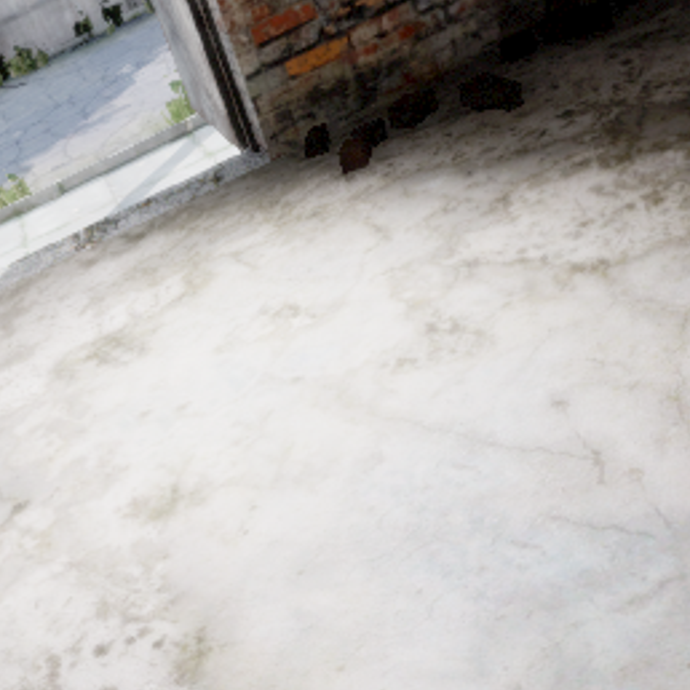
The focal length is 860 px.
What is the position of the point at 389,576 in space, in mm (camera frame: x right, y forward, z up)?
(78, 1847, -498)

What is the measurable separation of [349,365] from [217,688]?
43.4 inches

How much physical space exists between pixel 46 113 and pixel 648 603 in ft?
41.5

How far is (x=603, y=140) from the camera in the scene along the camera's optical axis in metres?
3.27

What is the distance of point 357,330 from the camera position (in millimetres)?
2697

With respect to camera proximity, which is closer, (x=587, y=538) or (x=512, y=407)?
(x=587, y=538)

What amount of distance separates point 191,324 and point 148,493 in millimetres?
887

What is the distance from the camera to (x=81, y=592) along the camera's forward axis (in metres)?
2.03

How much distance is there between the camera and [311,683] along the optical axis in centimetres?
166

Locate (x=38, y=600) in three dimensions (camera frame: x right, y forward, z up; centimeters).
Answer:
(-79, 204, -66)

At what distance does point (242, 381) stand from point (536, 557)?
1.13 m

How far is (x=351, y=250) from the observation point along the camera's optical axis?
315 centimetres

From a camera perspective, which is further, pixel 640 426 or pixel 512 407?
pixel 512 407

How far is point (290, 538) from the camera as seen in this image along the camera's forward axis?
6.60ft

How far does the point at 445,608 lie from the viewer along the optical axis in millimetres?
1745

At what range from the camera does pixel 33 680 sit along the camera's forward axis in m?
1.82

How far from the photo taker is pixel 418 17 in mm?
4155

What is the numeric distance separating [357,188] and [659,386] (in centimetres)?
175

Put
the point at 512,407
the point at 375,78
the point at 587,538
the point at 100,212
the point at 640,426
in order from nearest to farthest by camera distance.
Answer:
the point at 587,538 < the point at 640,426 < the point at 512,407 < the point at 375,78 < the point at 100,212

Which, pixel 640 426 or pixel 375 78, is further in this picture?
pixel 375 78

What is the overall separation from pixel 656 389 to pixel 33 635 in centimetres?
157

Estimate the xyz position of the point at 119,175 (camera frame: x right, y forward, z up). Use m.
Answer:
(-2.43, 8.87, 1.77)

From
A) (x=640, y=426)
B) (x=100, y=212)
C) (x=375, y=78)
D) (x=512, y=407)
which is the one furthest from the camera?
(x=100, y=212)
